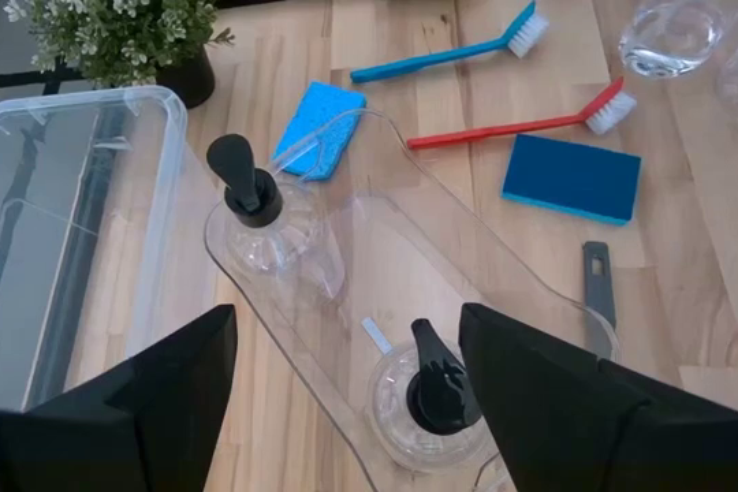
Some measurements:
If a cloth is pulled across the picture starting from the left edge, which gets covered first: the rough light-blue sponge at <328, 100> or the dark-blue sponge at <574, 178>? the rough light-blue sponge
After mirroring the image top-to-bottom, which would appear higher, the rough light-blue sponge at <328, 100> or the dark-blue sponge at <574, 178>? the dark-blue sponge
Sweeping left in the camera image, does the gripper travel toward or away from the dark-blue sponge at <574, 178>? away from
Scanning the photo bottom row first and moving up, which gets encountered later, the rough light-blue sponge at <328, 100> or the dark-blue sponge at <574, 178>? the rough light-blue sponge
